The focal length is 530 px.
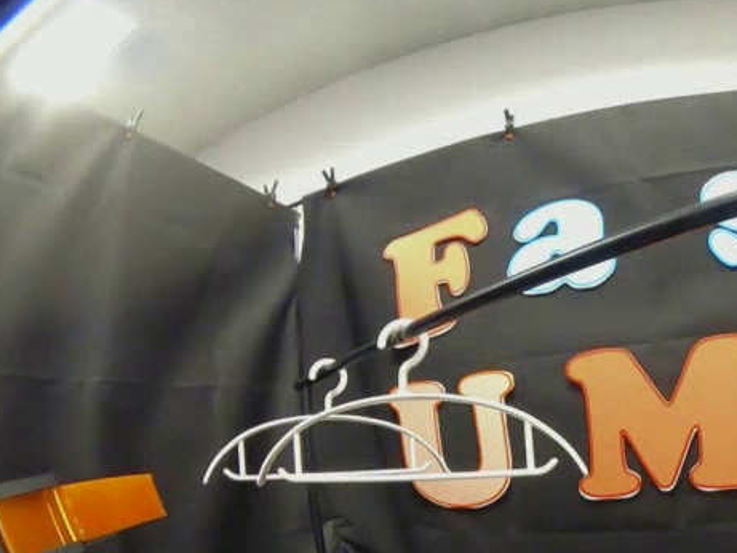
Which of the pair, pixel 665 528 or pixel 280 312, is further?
pixel 280 312

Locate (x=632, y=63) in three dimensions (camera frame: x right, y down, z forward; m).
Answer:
(0.827, -0.956, 1.590)

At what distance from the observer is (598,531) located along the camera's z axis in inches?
31.30

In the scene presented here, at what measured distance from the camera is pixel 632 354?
2.859ft

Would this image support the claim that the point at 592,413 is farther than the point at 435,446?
No

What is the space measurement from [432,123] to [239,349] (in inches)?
48.50

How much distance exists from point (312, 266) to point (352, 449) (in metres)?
0.623

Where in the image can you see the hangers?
[397, 446]

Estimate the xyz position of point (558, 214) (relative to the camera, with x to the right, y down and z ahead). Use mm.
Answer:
(412, -166, 1095)

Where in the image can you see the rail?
(685, 219)

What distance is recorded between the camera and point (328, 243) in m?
1.573

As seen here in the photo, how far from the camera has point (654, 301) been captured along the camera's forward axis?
88.1 cm

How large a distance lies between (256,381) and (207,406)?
18.4 cm

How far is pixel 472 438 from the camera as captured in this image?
1.060m

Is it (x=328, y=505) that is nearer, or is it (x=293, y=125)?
(x=328, y=505)

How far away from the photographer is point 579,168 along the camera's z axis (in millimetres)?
1115

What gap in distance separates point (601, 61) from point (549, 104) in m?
0.621

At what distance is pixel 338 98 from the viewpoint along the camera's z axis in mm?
2516

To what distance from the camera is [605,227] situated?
39.72 inches
